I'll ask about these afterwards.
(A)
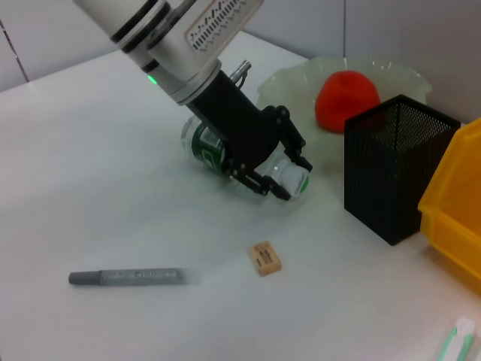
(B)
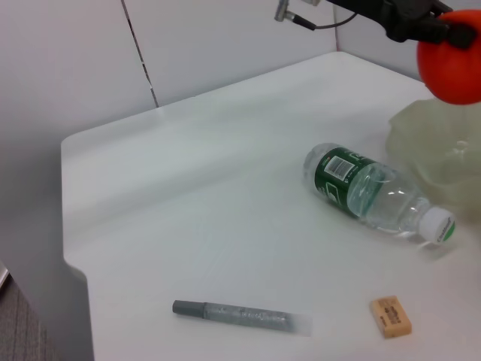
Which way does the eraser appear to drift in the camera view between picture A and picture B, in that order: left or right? Right.
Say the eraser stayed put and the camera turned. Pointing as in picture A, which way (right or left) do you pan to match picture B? Left.
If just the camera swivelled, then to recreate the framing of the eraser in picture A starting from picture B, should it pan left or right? Right.
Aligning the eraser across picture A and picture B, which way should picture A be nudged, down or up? Down.
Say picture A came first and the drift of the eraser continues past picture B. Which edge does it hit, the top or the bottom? The bottom.
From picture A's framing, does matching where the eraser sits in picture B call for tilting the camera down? No.
